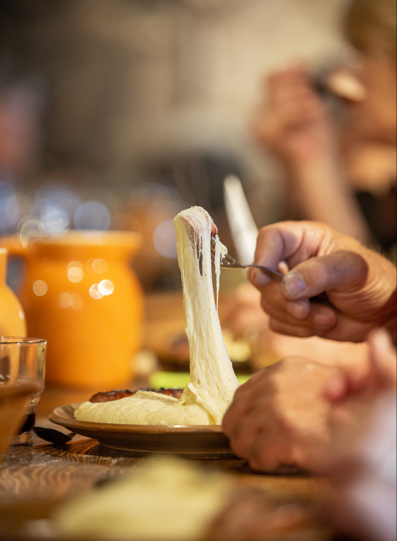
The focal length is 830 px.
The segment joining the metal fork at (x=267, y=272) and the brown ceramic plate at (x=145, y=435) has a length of 25.5 centimeters.
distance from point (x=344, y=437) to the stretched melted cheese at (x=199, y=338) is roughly 18.6 centimeters
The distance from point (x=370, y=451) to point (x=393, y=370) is 4.9 centimeters.
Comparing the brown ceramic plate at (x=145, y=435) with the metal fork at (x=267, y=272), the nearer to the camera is the brown ceramic plate.
